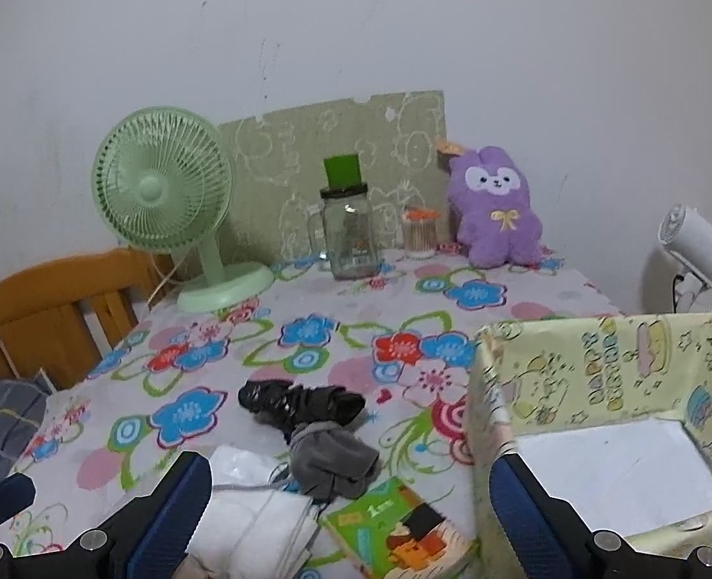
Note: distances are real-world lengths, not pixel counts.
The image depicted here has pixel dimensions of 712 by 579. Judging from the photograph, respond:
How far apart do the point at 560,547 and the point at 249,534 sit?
18.9cm

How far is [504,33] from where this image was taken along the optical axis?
22.32 inches

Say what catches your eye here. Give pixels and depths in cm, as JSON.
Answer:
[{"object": "purple plush bunny", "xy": [495, 209], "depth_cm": 56.9}, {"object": "white folded cloth", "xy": [257, 529], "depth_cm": 19.6}, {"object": "grey sock", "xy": [331, 464], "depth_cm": 22.5}, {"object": "open yellow-green cartoon box", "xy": [650, 445], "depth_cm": 21.3}, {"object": "black crumpled bag", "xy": [299, 403], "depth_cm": 30.2}, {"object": "green picture book", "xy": [405, 541], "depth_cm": 17.7}]

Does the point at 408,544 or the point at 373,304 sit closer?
the point at 408,544

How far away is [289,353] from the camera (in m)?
0.430

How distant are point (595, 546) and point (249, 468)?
244 mm

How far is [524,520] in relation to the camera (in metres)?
0.080

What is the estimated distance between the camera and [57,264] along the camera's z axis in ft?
2.368

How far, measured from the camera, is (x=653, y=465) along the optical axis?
19.7 centimetres

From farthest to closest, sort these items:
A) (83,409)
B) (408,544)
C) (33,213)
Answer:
(33,213), (83,409), (408,544)

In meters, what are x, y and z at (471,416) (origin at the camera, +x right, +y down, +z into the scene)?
(0.070, 0.075, 0.222)

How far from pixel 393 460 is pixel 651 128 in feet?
2.656

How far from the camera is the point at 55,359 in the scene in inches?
32.23

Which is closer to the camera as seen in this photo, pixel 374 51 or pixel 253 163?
pixel 374 51

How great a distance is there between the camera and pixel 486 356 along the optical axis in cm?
19.8

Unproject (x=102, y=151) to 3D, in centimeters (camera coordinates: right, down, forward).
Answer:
(-35.0, -20.9, 45.5)

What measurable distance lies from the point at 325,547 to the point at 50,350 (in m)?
0.989

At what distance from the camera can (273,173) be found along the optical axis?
68.9cm
